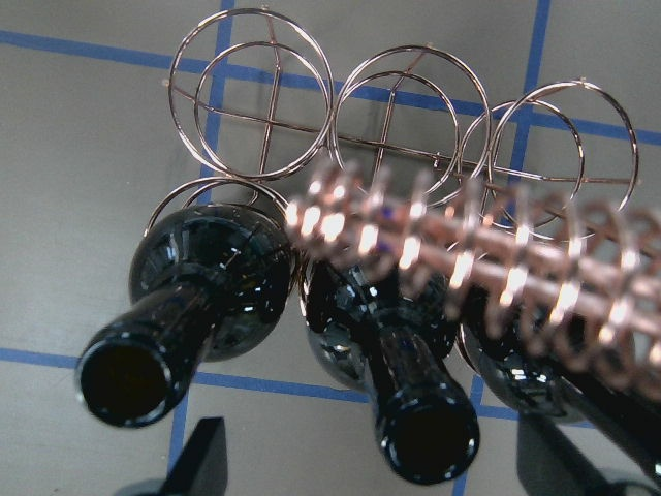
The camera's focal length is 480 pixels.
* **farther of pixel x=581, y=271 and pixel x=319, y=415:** pixel x=319, y=415
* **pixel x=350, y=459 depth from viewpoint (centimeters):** 39.6
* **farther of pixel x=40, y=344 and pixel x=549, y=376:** pixel x=40, y=344
